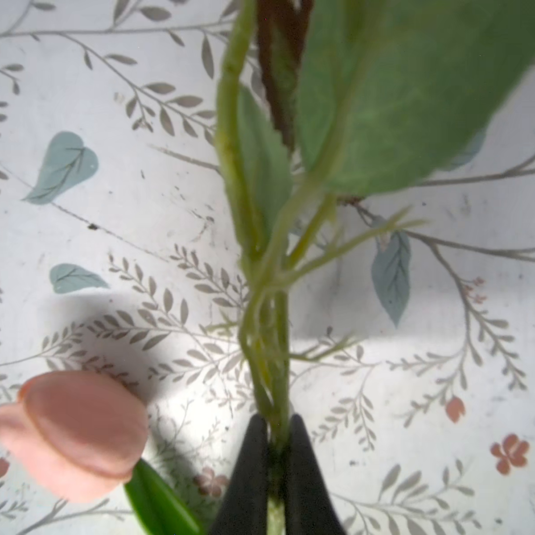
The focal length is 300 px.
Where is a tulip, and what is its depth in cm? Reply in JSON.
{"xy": [74, 430], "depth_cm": 9.7}
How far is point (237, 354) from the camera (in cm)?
12.2
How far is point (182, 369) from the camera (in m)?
0.12
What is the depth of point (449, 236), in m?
0.11
